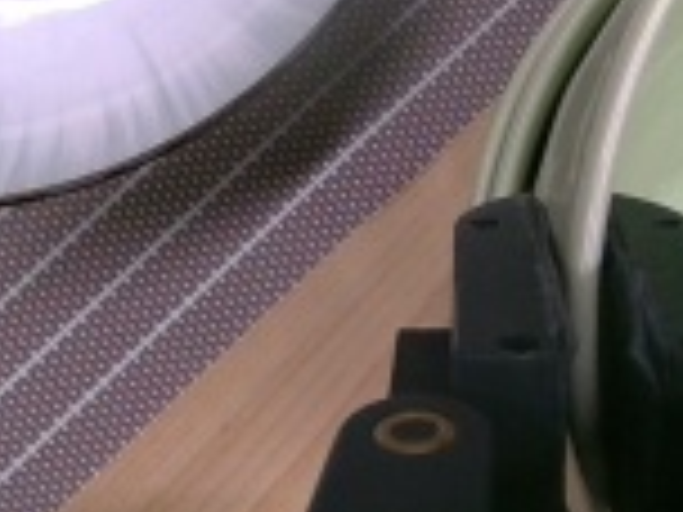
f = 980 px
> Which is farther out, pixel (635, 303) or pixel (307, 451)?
pixel (307, 451)
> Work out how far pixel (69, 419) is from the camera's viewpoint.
20.7 centimetres
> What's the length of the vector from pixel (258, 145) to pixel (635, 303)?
13.0 centimetres
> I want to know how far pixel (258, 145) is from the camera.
20.3 centimetres
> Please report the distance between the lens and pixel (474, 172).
20.3 centimetres
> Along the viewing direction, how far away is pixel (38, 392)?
20.7 centimetres
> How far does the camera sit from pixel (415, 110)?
20.2 centimetres
